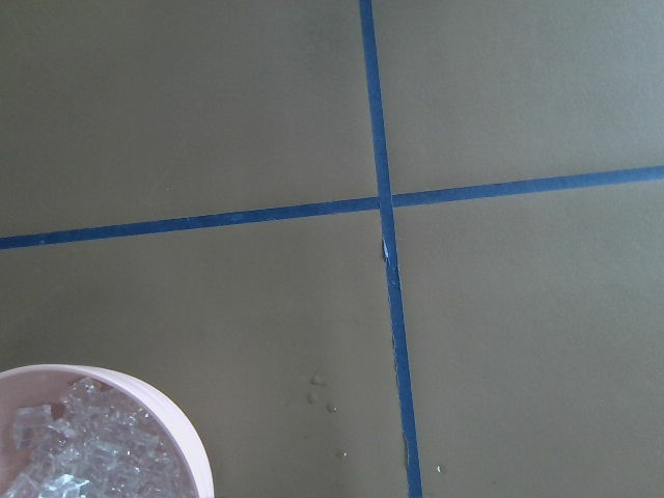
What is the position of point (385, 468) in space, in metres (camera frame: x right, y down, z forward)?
(0.040, 0.171, 0.372)

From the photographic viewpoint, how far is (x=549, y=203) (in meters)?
0.37

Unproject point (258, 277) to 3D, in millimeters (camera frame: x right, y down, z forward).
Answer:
(-60, 24, 389)

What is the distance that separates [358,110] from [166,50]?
173 mm

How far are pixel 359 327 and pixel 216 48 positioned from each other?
0.858 feet

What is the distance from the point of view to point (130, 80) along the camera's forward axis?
1.341 feet

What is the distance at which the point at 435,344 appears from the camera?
1.228ft

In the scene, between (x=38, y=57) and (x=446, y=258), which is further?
(x=38, y=57)

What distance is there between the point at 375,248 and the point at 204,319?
149 mm

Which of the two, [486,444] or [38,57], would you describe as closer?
[486,444]

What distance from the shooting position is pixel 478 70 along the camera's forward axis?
38.5 cm

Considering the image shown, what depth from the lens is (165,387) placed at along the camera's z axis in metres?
0.39

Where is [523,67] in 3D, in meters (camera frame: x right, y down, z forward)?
(0.151, -0.143, 0.382)

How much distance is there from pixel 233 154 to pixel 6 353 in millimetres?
255

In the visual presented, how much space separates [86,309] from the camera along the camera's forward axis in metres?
0.40

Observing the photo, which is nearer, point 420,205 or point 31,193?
point 420,205

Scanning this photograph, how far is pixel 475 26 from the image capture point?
38.7cm

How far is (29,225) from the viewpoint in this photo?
40.8cm

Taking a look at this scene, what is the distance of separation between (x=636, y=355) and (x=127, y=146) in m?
0.44

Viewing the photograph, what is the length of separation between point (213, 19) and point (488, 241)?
11.56 inches

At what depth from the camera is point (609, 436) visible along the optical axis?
1.182 ft
